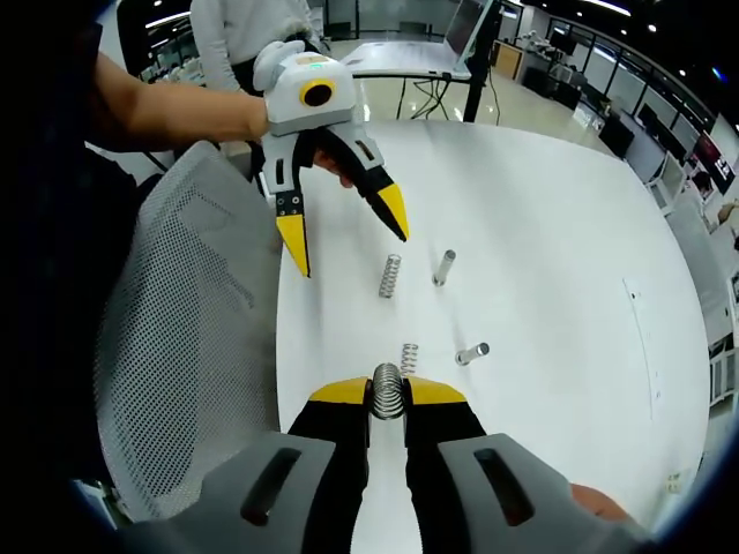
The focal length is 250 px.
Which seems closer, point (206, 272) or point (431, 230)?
point (206, 272)

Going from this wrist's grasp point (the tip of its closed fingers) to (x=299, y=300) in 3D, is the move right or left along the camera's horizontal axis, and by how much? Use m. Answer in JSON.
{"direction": "left", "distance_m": 0.096}

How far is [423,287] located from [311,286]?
0.434 feet

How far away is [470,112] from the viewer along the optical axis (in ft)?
1.810

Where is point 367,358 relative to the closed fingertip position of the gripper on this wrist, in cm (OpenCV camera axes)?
(-1.5, 2.7, 11.7)

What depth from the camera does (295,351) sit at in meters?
0.246

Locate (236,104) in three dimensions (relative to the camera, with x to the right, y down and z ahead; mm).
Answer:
(-164, -194, 195)

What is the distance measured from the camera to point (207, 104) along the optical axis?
7.20 inches

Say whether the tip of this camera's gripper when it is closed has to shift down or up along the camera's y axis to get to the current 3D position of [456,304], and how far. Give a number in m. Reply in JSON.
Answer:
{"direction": "up", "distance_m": 0.026}

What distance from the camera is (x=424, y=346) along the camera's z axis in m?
0.247

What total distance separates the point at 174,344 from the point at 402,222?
0.240 metres

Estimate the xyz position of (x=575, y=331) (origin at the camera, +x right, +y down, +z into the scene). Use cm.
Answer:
(26.8, 8.0, 24.4)

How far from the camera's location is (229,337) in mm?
235

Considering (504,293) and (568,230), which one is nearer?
(504,293)

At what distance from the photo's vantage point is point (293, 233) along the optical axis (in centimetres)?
17.2

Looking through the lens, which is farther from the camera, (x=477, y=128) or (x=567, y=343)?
(x=477, y=128)

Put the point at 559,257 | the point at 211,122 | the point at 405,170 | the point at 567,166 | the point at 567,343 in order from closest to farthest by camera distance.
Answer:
the point at 211,122
the point at 567,343
the point at 559,257
the point at 405,170
the point at 567,166

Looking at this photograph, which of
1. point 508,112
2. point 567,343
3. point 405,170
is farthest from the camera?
point 508,112

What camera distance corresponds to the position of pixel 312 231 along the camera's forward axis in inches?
12.75

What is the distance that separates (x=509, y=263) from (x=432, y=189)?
0.164 meters

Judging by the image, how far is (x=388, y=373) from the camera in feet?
0.417

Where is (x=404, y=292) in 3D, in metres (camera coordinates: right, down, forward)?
(0.030, 0.023, 0.278)

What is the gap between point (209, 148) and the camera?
20.5 cm

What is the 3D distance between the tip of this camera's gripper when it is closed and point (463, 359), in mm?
132

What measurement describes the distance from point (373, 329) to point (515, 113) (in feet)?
10.680

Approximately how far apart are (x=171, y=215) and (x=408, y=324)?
0.914 ft

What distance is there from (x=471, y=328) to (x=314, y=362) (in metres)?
0.176
